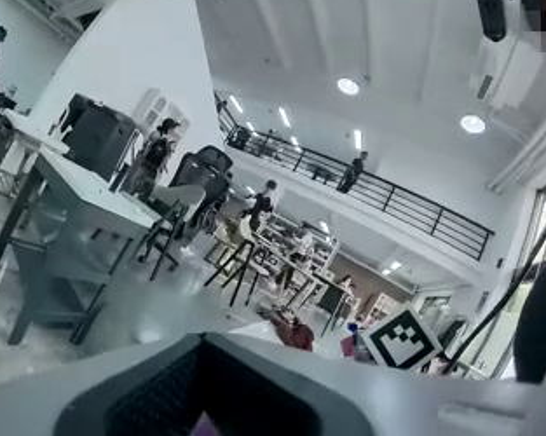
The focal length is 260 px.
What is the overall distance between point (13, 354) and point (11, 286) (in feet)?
1.652

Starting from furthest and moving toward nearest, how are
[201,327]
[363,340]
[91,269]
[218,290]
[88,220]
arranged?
[218,290], [201,327], [91,269], [88,220], [363,340]

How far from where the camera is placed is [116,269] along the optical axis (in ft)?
3.562

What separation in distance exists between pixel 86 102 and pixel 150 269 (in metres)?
1.883

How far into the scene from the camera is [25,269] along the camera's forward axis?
977mm

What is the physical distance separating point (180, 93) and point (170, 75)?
15.82 inches

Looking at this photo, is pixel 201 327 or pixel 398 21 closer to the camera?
pixel 201 327

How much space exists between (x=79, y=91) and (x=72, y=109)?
9.65 inches

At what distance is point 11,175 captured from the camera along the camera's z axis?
5.381ft

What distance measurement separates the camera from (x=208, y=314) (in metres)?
1.921

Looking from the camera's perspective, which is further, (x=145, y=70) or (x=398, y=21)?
(x=398, y=21)

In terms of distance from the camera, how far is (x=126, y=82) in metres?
2.823

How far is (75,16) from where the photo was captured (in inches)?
107.82

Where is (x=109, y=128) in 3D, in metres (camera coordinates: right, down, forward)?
(-1.559, -0.895, 2.144)

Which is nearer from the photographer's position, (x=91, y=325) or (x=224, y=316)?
(x=91, y=325)

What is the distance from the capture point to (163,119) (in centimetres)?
380.1

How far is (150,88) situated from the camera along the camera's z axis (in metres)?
3.355

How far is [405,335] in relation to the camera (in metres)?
0.275

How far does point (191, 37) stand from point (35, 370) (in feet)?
15.079

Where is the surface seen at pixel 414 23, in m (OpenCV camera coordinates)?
(2.832, -3.455, 4.181)

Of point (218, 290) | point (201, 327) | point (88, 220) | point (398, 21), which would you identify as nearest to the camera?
point (88, 220)

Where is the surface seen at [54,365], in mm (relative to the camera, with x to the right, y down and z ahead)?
(-930, 705, 840)

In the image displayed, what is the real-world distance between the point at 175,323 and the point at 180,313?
0.623 ft
